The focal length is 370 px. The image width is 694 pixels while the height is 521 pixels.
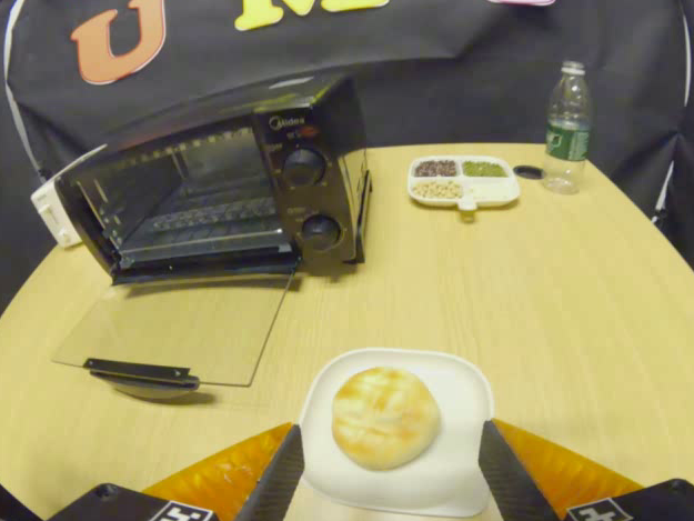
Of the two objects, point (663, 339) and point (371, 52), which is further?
point (371, 52)

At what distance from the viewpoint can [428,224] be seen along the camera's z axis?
1.400ft

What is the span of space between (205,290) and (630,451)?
1.535 ft

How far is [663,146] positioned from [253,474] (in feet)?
3.468

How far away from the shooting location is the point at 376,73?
692 millimetres

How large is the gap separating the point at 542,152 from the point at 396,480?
2.057ft

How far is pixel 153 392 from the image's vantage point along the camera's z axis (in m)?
0.269

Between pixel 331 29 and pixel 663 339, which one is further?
pixel 331 29

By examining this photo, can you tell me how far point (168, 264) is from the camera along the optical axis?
0.415 metres

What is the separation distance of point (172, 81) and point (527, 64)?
2.743 feet

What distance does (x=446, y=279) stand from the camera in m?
0.347

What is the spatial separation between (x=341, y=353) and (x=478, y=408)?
0.129m

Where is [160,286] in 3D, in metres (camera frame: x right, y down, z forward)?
(-0.258, 0.033, 0.439)

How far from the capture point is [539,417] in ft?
0.678

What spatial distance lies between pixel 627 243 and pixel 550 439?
0.290 metres

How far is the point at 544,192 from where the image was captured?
441mm

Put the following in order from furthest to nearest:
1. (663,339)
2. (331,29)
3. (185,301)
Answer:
1. (331,29)
2. (185,301)
3. (663,339)

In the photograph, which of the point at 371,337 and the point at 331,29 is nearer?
the point at 371,337

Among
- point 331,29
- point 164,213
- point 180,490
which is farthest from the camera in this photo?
point 331,29

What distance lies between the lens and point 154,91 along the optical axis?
2.300 feet

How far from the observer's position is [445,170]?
0.508 meters

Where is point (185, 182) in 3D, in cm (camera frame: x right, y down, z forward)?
(-27.9, -15.6, 55.3)

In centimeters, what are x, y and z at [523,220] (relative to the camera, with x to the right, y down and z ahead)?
(21.6, -6.1, 39.9)
